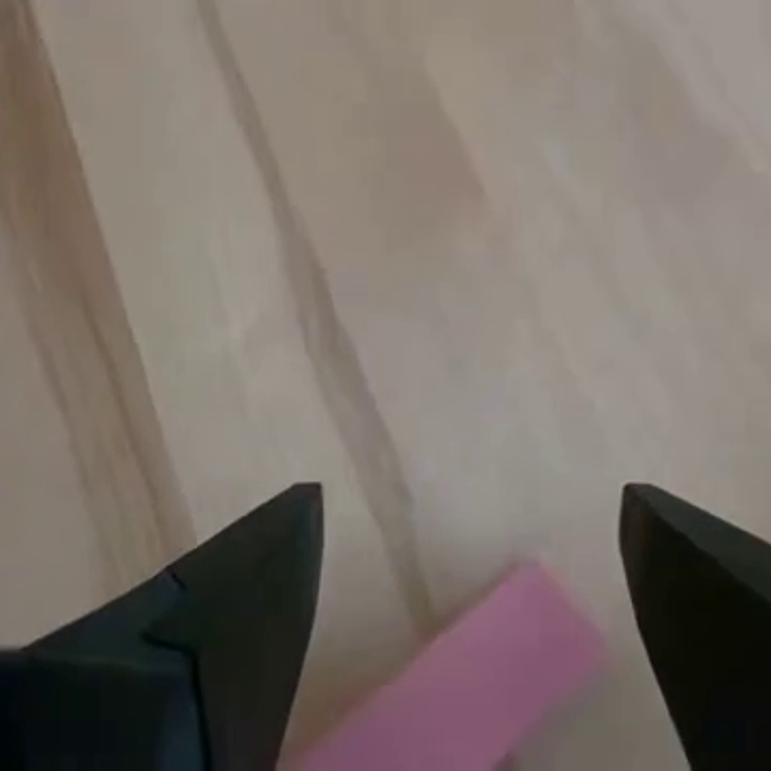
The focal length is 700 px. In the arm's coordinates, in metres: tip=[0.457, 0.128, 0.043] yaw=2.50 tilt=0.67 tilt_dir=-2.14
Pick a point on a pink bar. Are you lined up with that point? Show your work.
Pink bar: at (457, 686)
Going straight down, the gripper lands at: (466, 539)
Offset right in the picture: about -0.003 m
Offset up in the picture: about -0.030 m
Picture right, in the arm's axes = (cos(yaw), sin(yaw)) = (cos(2.50), sin(2.50)) = (-0.801, 0.598)
Picture up, in the arm's axes = (-sin(yaw), cos(yaw)) = (-0.598, -0.801)
Move = offset right * picture right + offset up * picture up = -0.003 * (-0.801, 0.598) + (-0.030) * (-0.598, -0.801) = (0.020, 0.022) m
Target = tip + move = (0.457, 0.128) + (0.020, 0.022) = (0.477, 0.150) m
Length of the move = sqrt(0.020^2 + 0.022^2) = 0.030 m
Lined up (within 0.02 m)? 0.030 >= 0.02, so no
